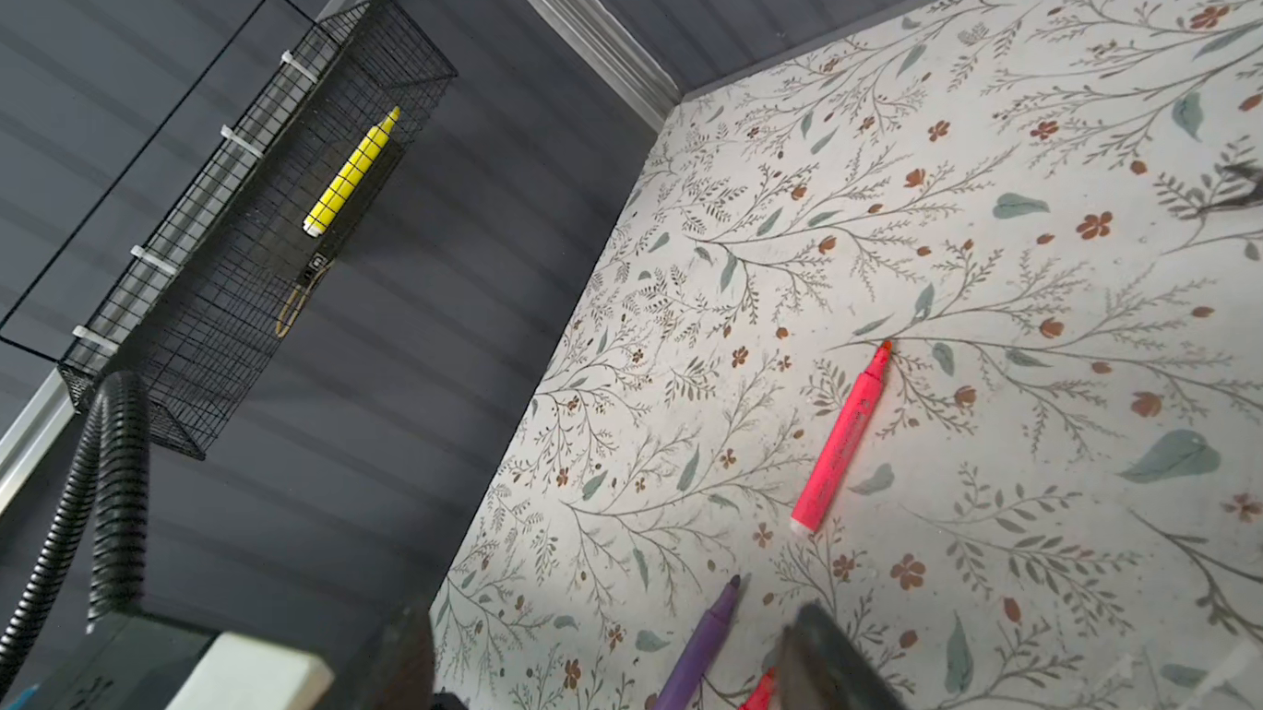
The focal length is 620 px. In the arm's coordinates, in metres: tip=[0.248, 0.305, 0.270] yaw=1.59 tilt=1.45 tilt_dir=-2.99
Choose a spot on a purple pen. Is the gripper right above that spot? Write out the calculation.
Purple pen: pixel (706, 641)
Going straight down, the gripper lands: below the picture
Error right in the picture ≈ -0.157 m
Error up in the picture ≈ 0.130 m
Picture right, in the arm's axes = (cos(yaw), sin(yaw)) = (cos(1.59), sin(1.59)) = (-0.019, 1.000)
Picture up, in the arm's axes = (-sin(yaw), cos(yaw)) = (-1.000, -0.019)
Move = error right · picture right + error up · picture up = -0.157 · (-0.019, 1.000) + 0.130 · (-1.000, -0.019) = (-0.127, -0.159) m
Goal = tip + move = (0.248, 0.305) + (-0.127, -0.159) = (0.121, 0.146) m
Length of the move = √((-0.127)² + (-0.159)²) = 0.203 m
Lined up (within 0.02 m)? 0.203 ≥ 0.02, so no
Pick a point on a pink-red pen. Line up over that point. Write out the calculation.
Pink-red pen: pixel (859, 407)
Going straight down, the gripper lands: below the picture
Error right in the picture ≈ -0.019 m
Error up in the picture ≈ 0.210 m
Picture right, in the arm's axes = (cos(yaw), sin(yaw)) = (cos(1.59), sin(1.59)) = (-0.019, 1.000)
Picture up, in the arm's axes = (-sin(yaw), cos(yaw)) = (-1.000, -0.019)
Move = error right · picture right + error up · picture up = -0.019 · (-0.019, 1.000) + 0.210 · (-1.000, -0.019) = (-0.210, -0.023) m
Goal = tip + move = (0.248, 0.305) + (-0.210, -0.023) = (0.038, 0.282) m
Length of the move = √((-0.210)² + (-0.023)²) = 0.211 m
Lined up already (within 0.02 m)? 0.211 ≥ 0.02, so no
